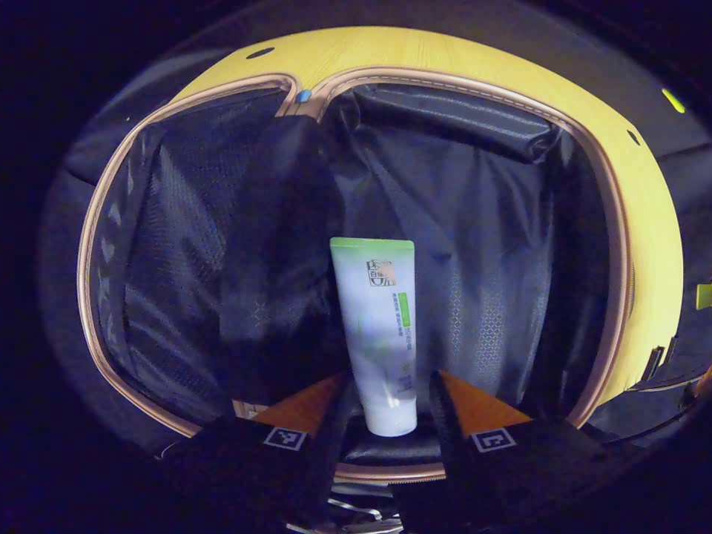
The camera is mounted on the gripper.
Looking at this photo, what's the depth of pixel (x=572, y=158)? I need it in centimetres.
12.2 centimetres
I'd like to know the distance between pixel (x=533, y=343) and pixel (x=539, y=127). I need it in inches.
8.5 inches
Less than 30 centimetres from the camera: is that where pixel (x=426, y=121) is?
yes
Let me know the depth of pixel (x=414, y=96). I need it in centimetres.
13.3 centimetres
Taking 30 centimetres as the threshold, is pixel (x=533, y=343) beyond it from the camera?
no
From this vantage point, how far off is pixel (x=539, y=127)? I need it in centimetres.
12.3 centimetres
